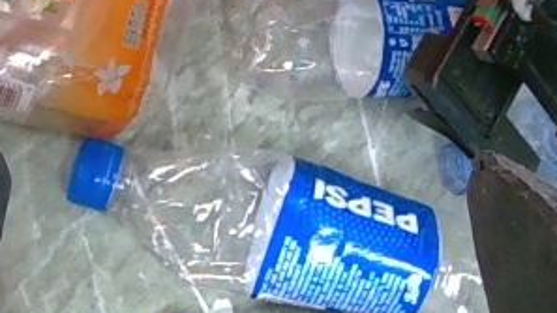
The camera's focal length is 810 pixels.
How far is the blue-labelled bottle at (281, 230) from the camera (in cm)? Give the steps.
Physical size ≈ 6.4 cm
Endpoints: (268, 300), (295, 160)
Size in pixels = √((295 - 268)² + (300 - 160)²) = 143 px
Distance from the camera = focal length · physical size / size in pixels = 810 · 6.4 / 143 = 36.3 cm
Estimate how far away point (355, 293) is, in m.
0.36
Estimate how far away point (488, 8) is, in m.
0.29
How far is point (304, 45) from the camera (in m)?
0.40
